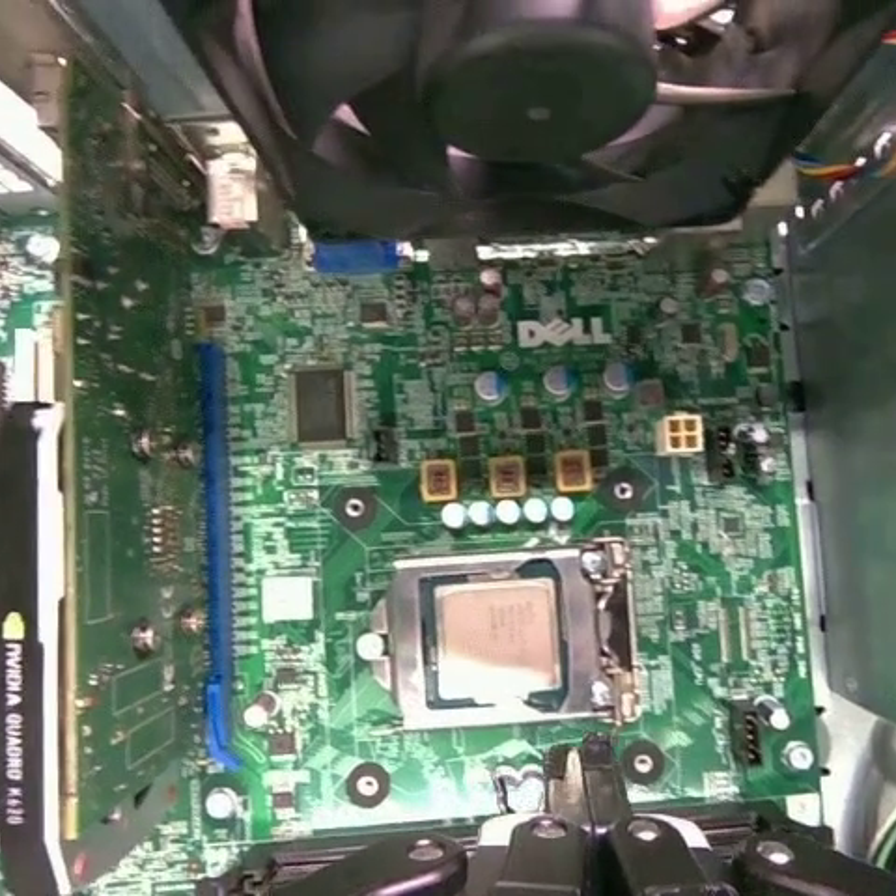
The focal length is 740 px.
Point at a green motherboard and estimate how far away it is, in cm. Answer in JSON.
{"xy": [417, 523], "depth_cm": 20.6}
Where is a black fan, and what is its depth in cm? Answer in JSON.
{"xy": [404, 120], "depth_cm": 13.5}
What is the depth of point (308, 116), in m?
0.13
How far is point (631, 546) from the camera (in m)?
0.21
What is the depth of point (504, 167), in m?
0.15
